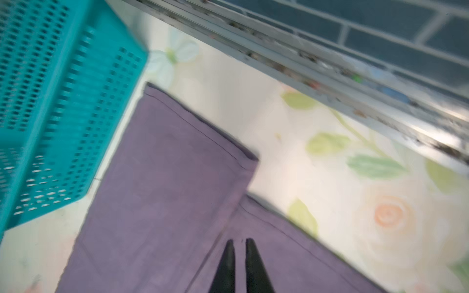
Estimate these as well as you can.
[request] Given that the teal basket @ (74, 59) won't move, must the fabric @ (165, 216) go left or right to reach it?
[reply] left
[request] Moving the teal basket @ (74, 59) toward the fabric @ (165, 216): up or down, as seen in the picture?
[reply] down
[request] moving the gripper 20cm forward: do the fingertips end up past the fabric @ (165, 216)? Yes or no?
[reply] yes
